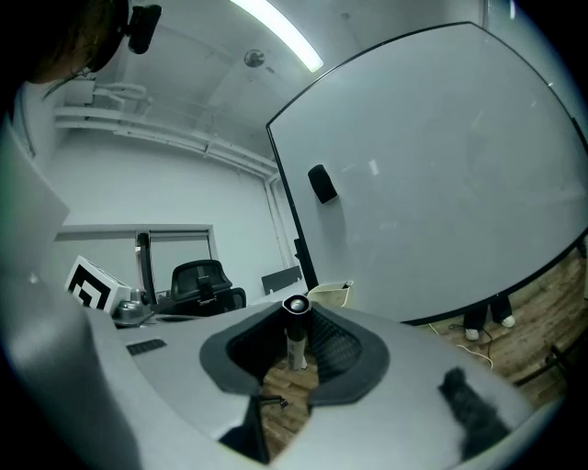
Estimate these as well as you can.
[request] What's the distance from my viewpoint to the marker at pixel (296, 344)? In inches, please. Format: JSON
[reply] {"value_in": 4.0}
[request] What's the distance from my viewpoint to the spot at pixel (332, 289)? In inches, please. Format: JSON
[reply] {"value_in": 14.9}
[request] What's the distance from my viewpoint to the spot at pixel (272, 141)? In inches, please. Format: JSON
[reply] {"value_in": 21.2}
